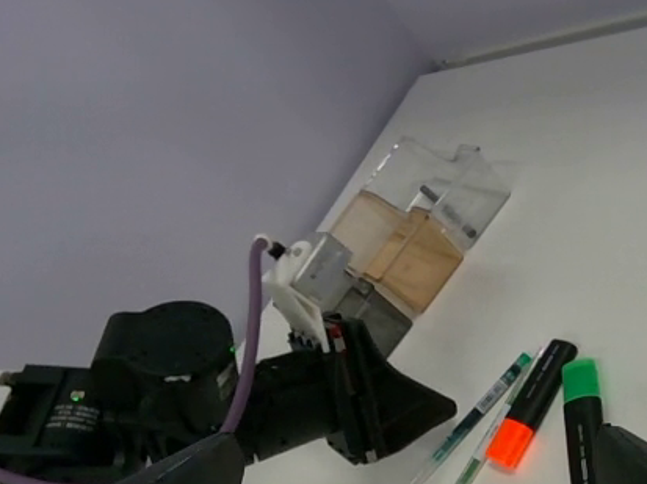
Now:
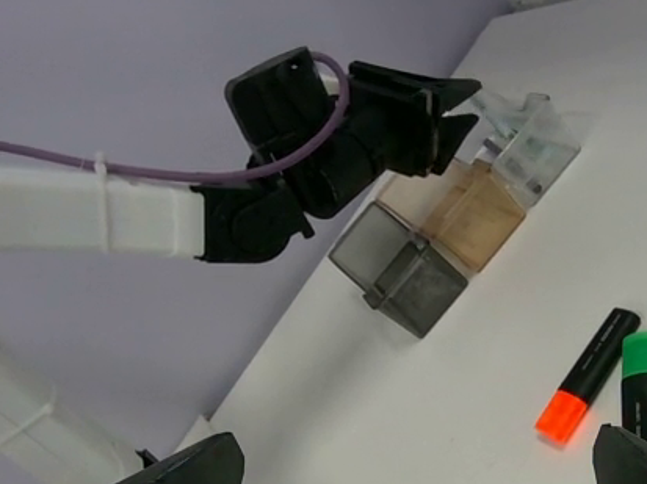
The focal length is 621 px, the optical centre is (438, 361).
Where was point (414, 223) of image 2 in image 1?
[357, 269]
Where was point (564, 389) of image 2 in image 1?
[511, 417]
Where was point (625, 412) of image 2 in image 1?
[569, 434]
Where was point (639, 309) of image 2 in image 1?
[575, 339]
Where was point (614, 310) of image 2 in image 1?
[553, 342]
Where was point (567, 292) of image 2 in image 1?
[507, 327]
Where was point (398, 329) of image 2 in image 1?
hidden
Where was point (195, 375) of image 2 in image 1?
hidden
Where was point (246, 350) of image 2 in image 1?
hidden
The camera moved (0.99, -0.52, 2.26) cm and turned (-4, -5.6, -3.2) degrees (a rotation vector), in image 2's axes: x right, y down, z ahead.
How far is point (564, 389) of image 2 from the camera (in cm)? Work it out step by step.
In image 1: (511, 417)
Lens distortion: small
Corrected for the turn = (511, 417) rotated by (4, 5.6, 3.2) degrees = (571, 380)
Shift in y = 380 − 389 = -9 px, too small to triangulate
Depth ≈ 42.9 cm
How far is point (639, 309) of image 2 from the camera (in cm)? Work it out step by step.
In image 1: (575, 339)
Lens distortion: small
Corrected for the turn = (575, 339) rotated by (4, 5.6, 3.2) degrees = (643, 304)
Shift in y = 304 − 309 = -5 px, too small to triangulate
Depth ≈ 43.7 cm
